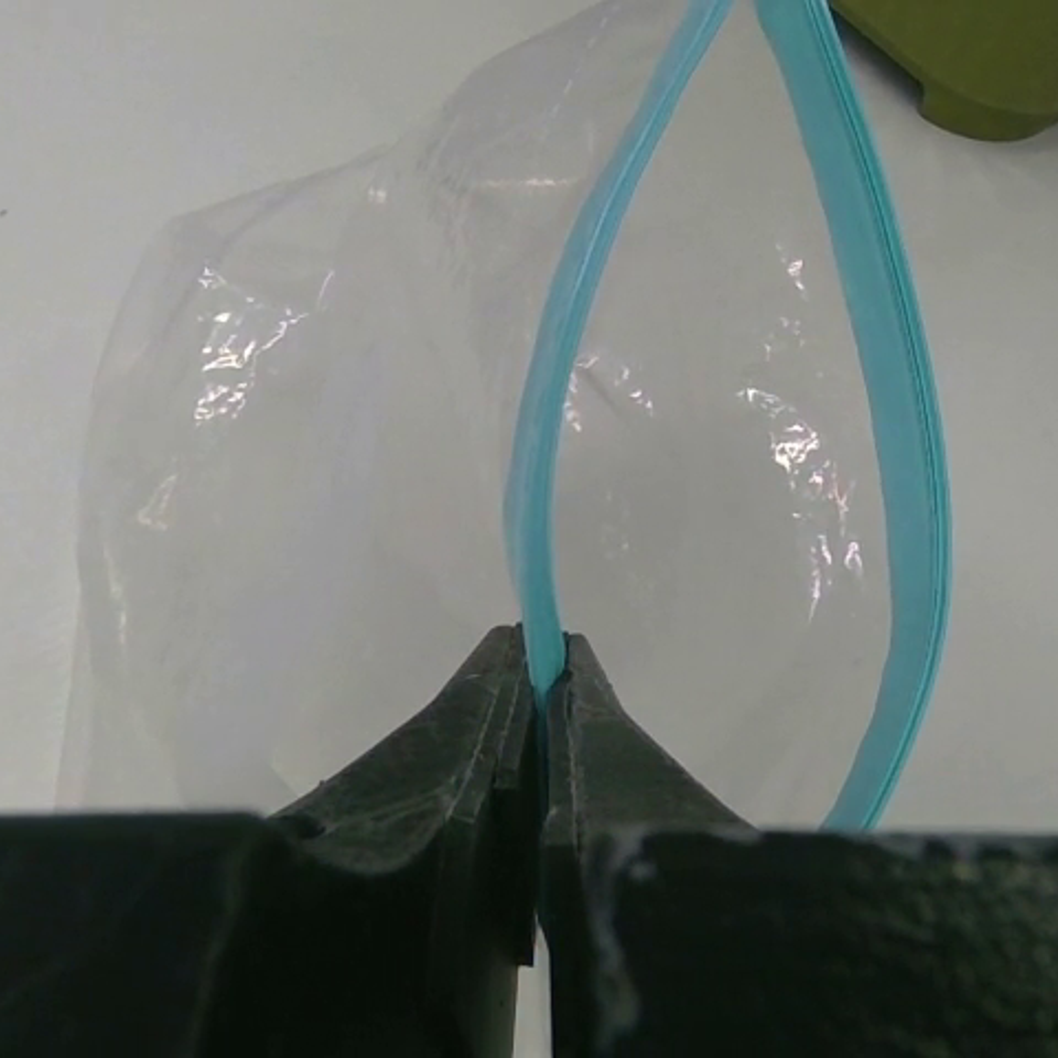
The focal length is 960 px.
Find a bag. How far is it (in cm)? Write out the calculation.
Pixel: (613, 307)
Edge pixels: (95, 391), (934, 416)
Apparent size = √((934 - 95)² + (416 - 391)²) = 839 px
Real size ≈ 34.0 cm
Depth = focal length · real size / apparent size = 960 · 34.0 / 839 = 38.9 cm
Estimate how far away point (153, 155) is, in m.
0.406
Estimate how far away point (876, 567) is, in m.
0.380
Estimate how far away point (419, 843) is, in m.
0.068
